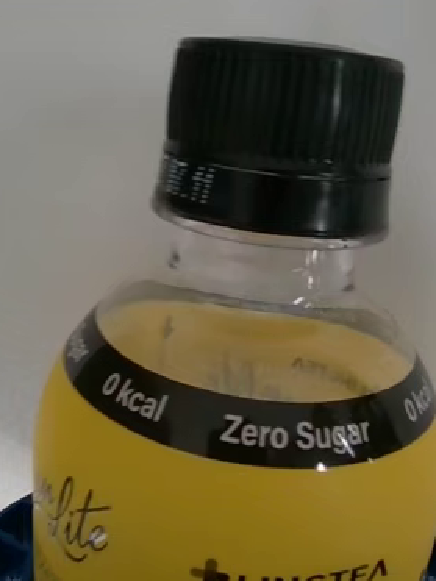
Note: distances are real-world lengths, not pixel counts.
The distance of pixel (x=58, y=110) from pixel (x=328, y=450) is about 3.3 inches.
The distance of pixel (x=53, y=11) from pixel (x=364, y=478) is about 3.8 inches.
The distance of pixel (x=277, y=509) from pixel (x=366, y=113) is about 2.0 inches.
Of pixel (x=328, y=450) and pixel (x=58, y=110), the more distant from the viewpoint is pixel (x=58, y=110).
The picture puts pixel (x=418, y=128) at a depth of 4.4 inches.
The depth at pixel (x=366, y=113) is 3.1 inches.
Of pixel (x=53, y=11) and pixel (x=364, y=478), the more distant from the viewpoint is pixel (x=53, y=11).
